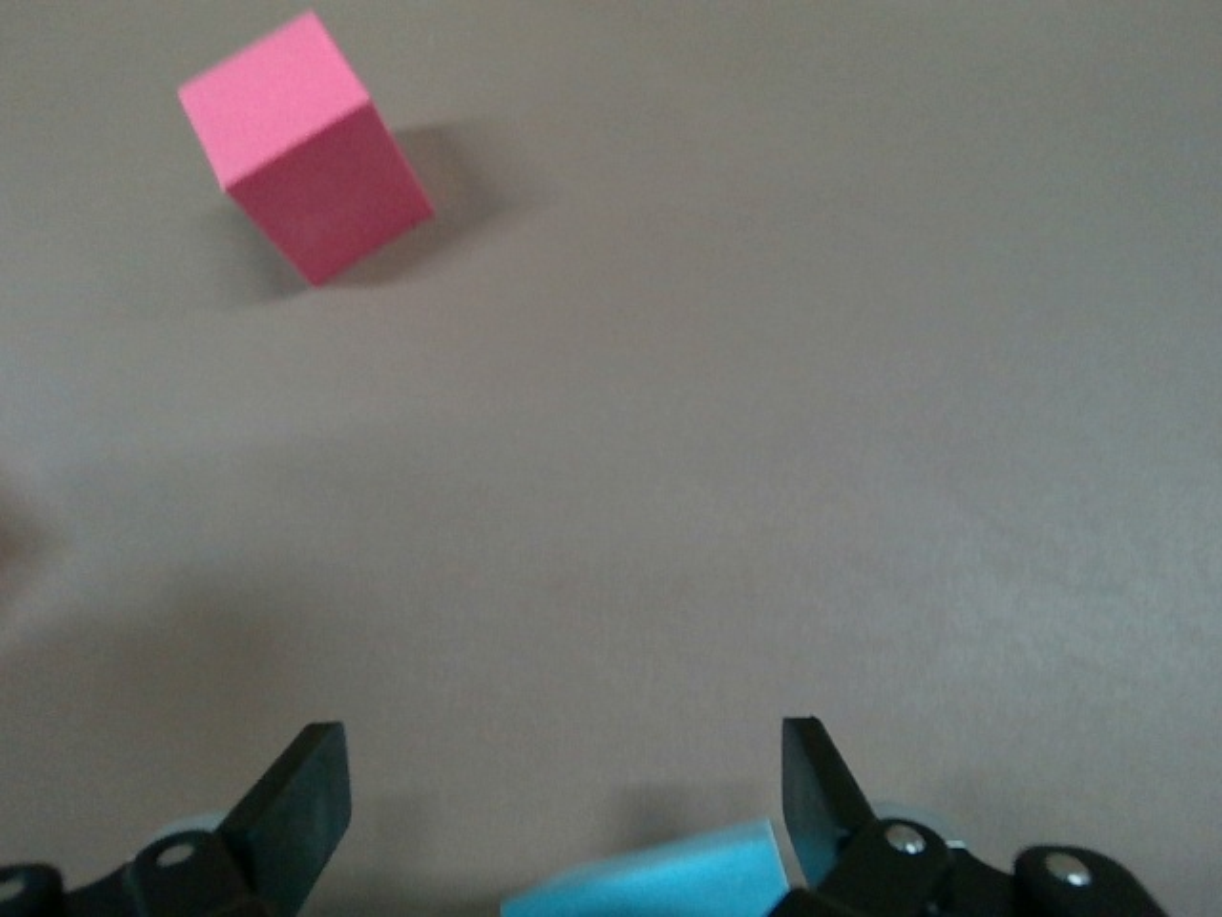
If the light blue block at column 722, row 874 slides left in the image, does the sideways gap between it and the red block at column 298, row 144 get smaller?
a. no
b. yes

b

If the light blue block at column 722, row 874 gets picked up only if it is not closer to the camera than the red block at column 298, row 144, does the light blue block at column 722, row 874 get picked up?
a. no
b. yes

a

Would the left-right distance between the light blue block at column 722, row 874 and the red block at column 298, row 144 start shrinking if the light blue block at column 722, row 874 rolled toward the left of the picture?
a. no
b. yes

b

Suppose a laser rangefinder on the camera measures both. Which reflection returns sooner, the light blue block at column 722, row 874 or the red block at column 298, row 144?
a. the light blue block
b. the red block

a

